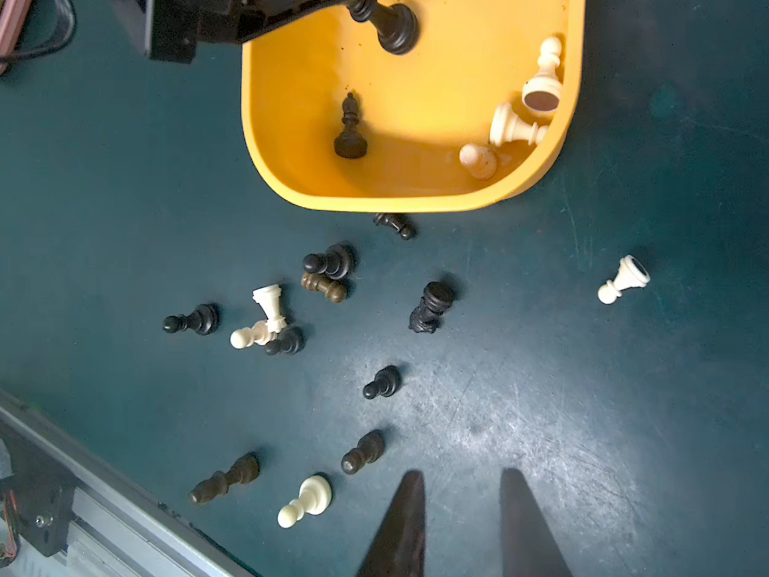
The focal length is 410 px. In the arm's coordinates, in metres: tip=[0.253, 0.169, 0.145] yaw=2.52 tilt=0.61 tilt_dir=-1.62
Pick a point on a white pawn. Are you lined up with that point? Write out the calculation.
White pawn: pixel (313, 501)
Where the gripper would land if it went straight down: (538, 376)
Gap right in the picture ≈ -0.141 m
Gap up in the picture ≈ -0.084 m
Picture right, in the arm's axes = (cos(yaw), sin(yaw)) = (cos(2.52), sin(2.52)) = (-0.813, 0.582)
Picture up, in the arm's axes = (-sin(yaw), cos(yaw)) = (-0.582, -0.813)
Move = gap right * picture right + gap up * picture up = -0.141 * (-0.813, 0.582) + (-0.084) * (-0.582, -0.813) = (0.164, -0.014) m
Target = tip + move = (0.253, 0.169) + (0.164, -0.014) = (0.417, 0.155) m
Length of the move = sqrt(0.164^2 + (-0.014)^2) = 0.165 m
Lined up (within 0.02 m)? 0.165 >= 0.02, so no
